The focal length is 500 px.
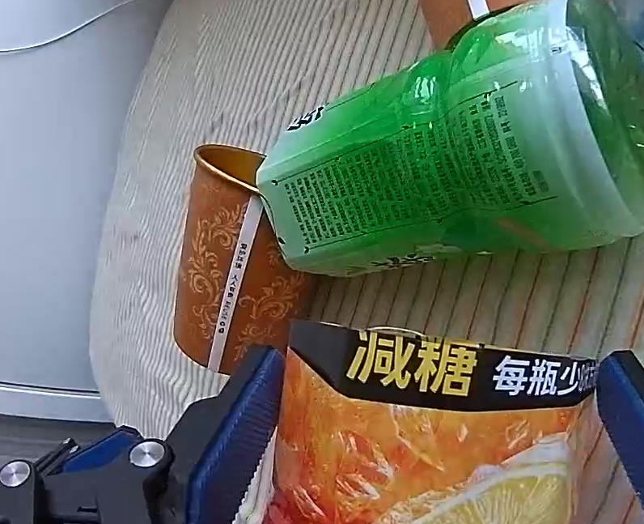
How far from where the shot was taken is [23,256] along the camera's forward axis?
0.54 meters

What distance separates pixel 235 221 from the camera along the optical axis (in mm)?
182

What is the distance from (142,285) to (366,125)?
0.33 meters

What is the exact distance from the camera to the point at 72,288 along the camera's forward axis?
1.922 feet

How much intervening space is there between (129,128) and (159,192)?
17.3 cm

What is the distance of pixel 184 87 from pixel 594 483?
429mm

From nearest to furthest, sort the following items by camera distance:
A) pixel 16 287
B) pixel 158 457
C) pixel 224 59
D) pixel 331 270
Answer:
1. pixel 158 457
2. pixel 331 270
3. pixel 224 59
4. pixel 16 287

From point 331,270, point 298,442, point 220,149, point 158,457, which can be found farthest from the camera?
point 220,149

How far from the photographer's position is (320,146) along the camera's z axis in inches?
5.68

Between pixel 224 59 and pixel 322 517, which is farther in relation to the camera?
pixel 224 59

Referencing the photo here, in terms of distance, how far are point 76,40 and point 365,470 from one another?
2.000 ft

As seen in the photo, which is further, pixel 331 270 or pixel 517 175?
pixel 331 270

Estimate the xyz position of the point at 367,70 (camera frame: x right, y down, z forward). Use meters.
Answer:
(0.020, -0.093, 0.231)

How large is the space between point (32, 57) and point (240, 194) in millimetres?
500

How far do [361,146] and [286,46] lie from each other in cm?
19.9

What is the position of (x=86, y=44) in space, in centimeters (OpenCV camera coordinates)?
(-30.5, -25.1, 52.4)

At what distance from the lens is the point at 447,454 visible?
3.39 inches

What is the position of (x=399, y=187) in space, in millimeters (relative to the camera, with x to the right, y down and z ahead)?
(20, -19, 126)

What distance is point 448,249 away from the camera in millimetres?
137

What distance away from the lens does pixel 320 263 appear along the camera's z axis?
0.546 feet

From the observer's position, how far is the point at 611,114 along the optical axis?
8.5cm

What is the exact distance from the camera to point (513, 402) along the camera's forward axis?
88mm

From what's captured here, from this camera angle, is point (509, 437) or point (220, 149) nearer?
point (509, 437)
